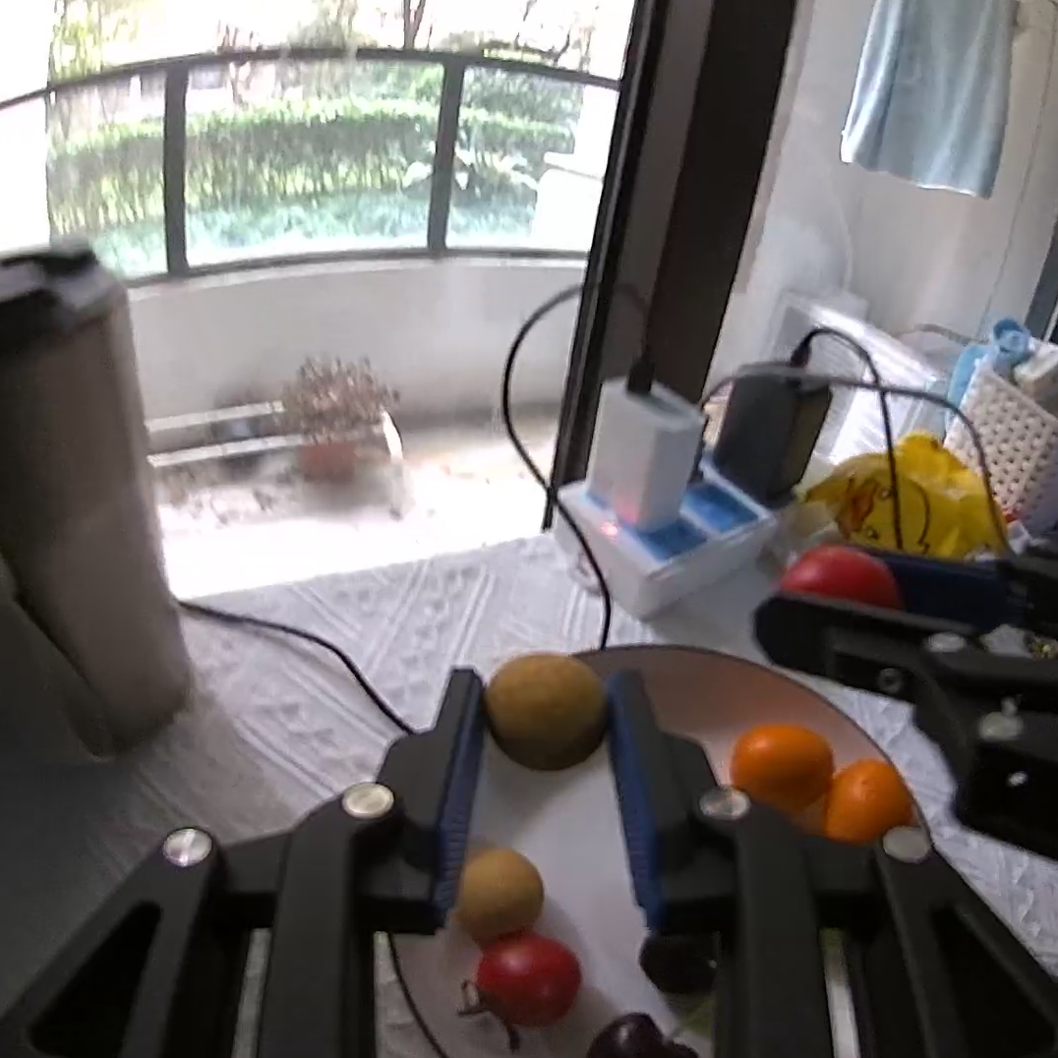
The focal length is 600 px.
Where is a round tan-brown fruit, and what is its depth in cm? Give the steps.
Location: (546, 712)
Opposite edges: (545, 653), (545, 772)
Apparent size = 772 - 653 = 119 px
Physical size: about 2.3 cm
Depth = focal length * physical size / apparent size = 600 * 2.3 / 119 = 11.6 cm
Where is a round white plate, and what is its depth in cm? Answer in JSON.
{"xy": [575, 840], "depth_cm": 17.7}
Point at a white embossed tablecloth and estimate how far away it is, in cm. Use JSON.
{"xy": [308, 673], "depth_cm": 21.9}
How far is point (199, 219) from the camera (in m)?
1.25
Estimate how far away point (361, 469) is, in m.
1.55
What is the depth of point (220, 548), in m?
1.29
